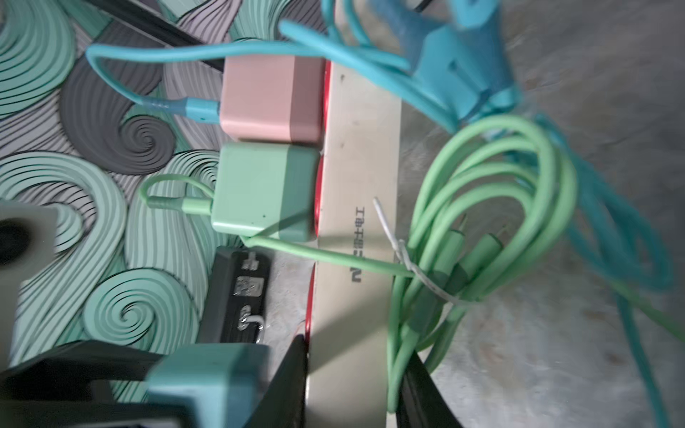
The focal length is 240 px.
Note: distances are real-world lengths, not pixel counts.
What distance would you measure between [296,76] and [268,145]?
2.8 cm

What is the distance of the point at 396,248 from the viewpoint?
0.270ft

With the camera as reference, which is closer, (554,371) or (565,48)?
(554,371)

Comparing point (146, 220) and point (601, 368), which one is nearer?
point (601, 368)

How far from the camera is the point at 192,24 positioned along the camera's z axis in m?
0.52

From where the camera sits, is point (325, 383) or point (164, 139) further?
point (164, 139)

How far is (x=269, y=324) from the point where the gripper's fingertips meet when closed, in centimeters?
34.1

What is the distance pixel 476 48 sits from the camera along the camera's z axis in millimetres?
62

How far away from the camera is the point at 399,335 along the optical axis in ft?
0.26

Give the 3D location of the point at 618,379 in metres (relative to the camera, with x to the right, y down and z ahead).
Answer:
(0.120, 0.070, 0.107)

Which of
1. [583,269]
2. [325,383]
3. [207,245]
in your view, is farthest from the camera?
[207,245]

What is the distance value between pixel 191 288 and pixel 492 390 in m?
0.59

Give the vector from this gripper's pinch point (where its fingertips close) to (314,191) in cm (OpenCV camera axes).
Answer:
(-1.4, -5.8, 0.1)

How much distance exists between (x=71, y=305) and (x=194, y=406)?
0.55 m

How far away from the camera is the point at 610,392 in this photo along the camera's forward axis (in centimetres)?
10.8

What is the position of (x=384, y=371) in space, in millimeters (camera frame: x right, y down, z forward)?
(12, 49, 78)

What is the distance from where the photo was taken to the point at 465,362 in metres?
0.15

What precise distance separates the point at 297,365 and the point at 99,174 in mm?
598

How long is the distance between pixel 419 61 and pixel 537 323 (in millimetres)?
143

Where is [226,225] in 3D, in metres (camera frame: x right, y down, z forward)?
(-0.050, 0.005, 0.098)

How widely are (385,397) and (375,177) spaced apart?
0.07m

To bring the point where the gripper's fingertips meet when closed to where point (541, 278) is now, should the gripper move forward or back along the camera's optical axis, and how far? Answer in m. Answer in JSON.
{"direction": "forward", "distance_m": 0.039}

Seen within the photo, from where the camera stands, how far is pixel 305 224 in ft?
0.31

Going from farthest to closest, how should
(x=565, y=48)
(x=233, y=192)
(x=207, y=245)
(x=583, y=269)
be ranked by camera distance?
(x=207, y=245)
(x=565, y=48)
(x=583, y=269)
(x=233, y=192)

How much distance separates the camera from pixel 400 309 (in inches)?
3.14

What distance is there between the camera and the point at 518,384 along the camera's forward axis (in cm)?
13.2

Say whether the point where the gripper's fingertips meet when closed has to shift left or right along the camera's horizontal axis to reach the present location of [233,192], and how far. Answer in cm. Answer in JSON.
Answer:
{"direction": "left", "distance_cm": 4.9}
